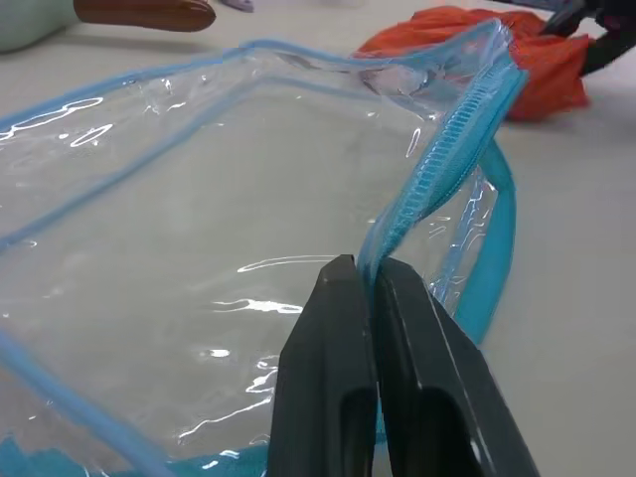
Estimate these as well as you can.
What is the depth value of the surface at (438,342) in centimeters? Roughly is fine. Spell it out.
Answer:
six centimetres
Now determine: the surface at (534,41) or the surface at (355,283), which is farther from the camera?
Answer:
the surface at (534,41)
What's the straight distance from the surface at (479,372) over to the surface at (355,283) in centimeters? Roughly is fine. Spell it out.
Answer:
three centimetres
